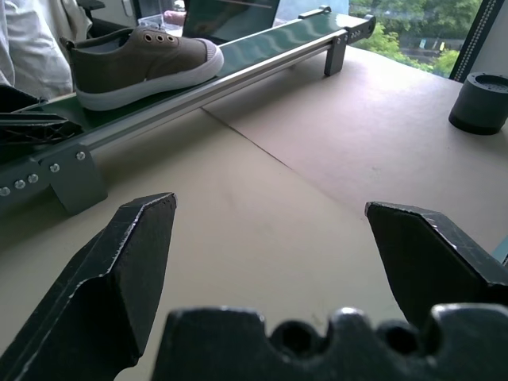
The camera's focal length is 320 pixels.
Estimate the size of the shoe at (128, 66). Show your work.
Actual size ≈ 13.9 cm
Opposite edges: (75, 80), (214, 44)
Apparent size = sqrt((214 - 75)^2 + (80 - 44)^2) = 144 px
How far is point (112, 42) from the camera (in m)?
0.282
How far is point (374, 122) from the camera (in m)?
0.379
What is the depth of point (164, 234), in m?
0.091
